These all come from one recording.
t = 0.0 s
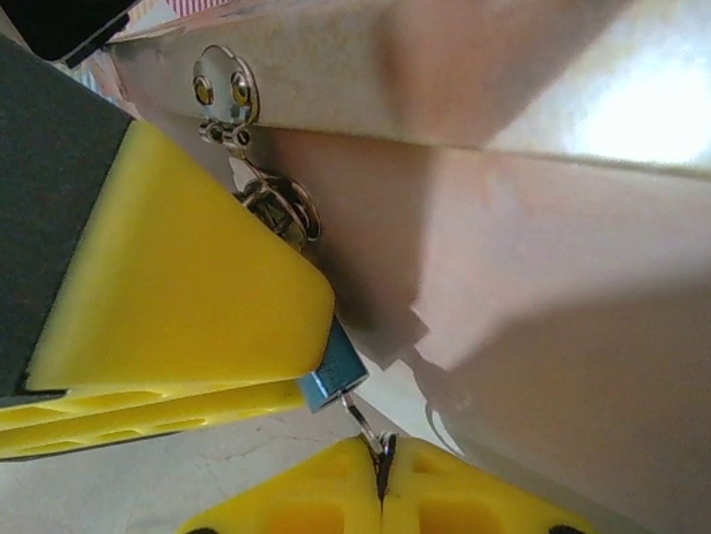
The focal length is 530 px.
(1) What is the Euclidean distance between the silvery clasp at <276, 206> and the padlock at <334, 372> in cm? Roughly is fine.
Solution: 3
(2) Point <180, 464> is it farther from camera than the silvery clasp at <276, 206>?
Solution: yes
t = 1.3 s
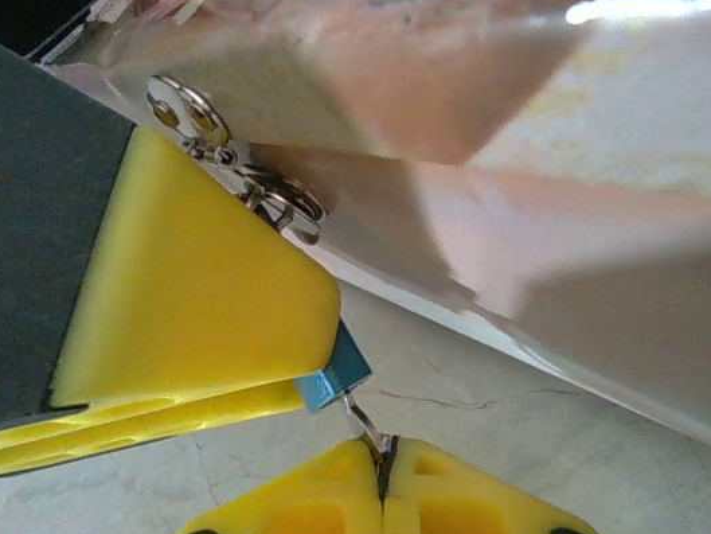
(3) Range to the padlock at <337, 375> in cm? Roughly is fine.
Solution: 9
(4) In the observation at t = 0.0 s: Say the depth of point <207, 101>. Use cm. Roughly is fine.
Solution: 10
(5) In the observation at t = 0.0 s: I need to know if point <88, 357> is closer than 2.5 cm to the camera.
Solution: no
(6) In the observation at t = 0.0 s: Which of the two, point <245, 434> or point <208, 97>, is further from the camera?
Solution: point <245, 434>
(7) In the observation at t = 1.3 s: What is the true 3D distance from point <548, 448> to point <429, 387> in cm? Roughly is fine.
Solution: 3
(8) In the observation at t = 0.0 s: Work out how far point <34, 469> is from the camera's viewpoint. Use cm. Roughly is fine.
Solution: 31
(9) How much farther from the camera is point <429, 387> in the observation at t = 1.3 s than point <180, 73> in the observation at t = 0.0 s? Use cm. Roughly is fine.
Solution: 3
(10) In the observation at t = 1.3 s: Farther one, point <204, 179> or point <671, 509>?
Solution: point <671, 509>
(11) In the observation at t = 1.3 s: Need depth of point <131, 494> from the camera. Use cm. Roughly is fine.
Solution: 17
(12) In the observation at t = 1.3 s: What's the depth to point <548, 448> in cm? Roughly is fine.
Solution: 11
